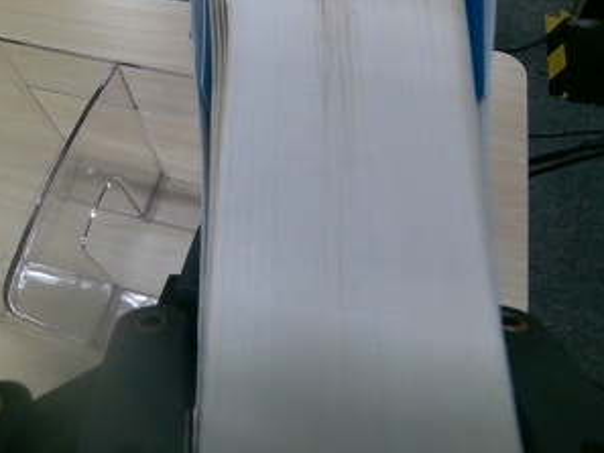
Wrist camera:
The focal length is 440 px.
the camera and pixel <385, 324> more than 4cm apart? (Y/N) Y
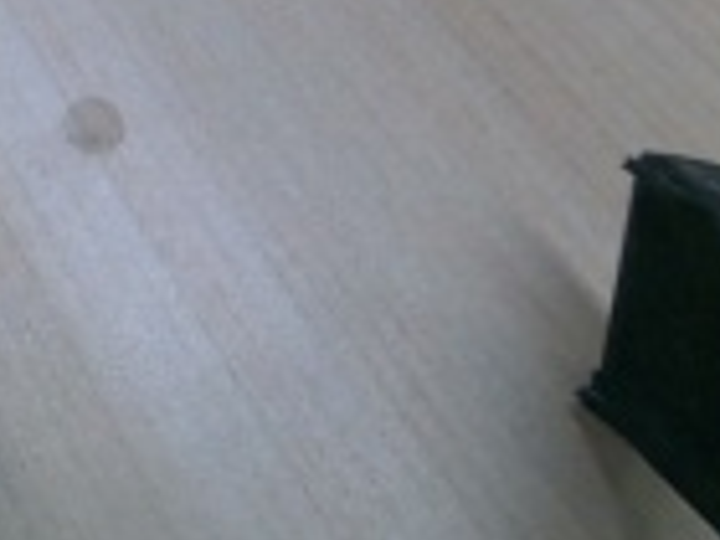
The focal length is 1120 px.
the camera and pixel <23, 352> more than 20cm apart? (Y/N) N
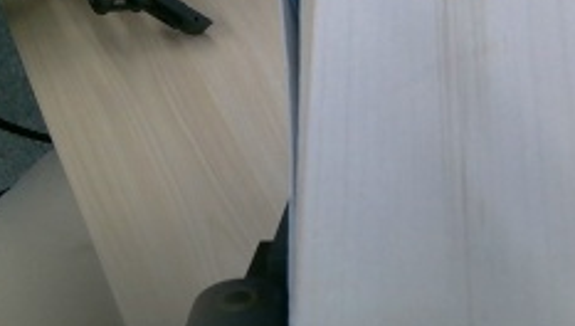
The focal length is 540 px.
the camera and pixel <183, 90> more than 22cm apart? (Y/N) Y
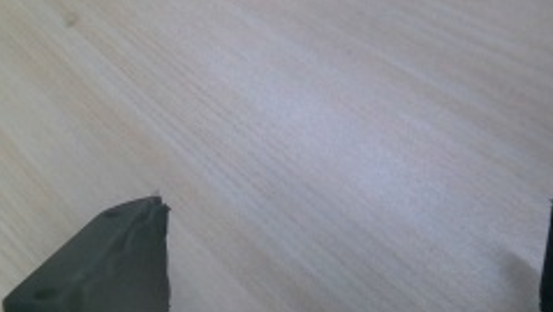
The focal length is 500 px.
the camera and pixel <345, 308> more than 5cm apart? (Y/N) Y
